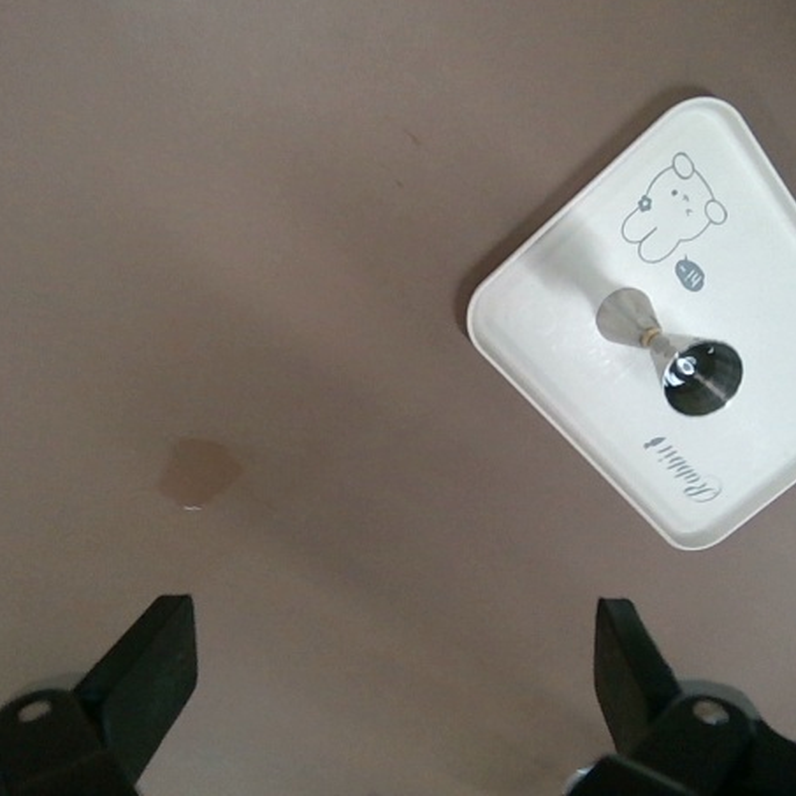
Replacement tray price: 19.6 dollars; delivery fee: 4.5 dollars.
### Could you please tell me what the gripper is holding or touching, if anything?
Nothing at all.

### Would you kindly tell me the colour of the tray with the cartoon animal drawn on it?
The tray is white.

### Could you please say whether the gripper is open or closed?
It is open.

### How wide does the brown stain at (x=201, y=471) measure (centimetres)? A rough figure will do. Format: JSON
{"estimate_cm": 5}

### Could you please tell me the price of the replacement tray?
The replacement tray costs 19.6 dollars.

